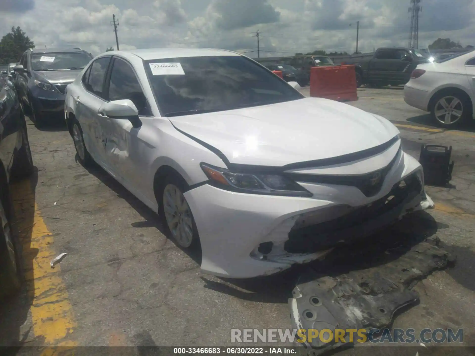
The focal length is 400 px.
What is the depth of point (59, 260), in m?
3.232
